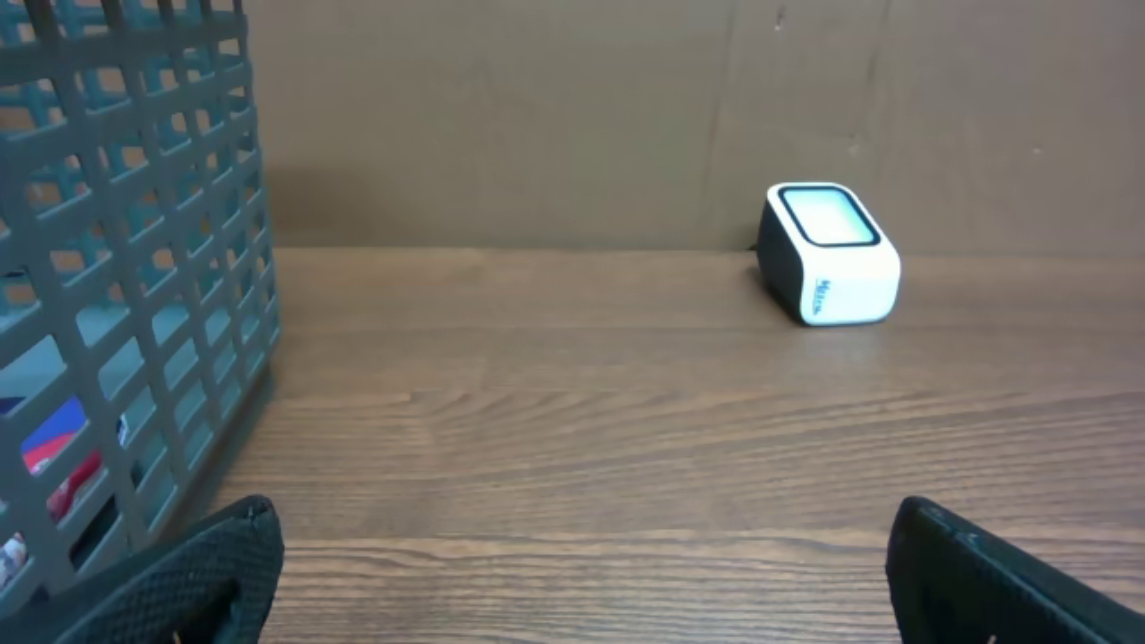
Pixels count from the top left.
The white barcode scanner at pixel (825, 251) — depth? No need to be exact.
47 cm
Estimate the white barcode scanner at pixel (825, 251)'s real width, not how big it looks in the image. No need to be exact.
12 cm
